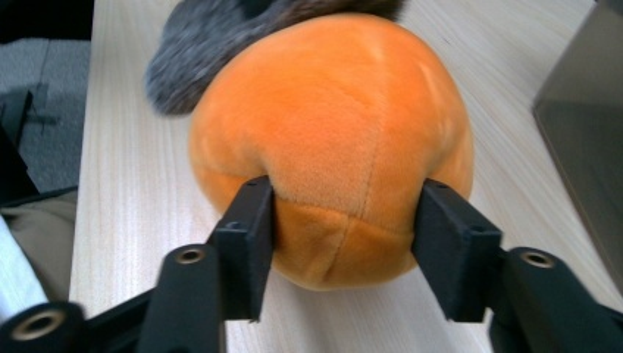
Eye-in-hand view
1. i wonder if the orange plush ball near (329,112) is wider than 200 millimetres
no
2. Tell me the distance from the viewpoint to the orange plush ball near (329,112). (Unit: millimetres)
87 millimetres
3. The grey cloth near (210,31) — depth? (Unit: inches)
5.8 inches
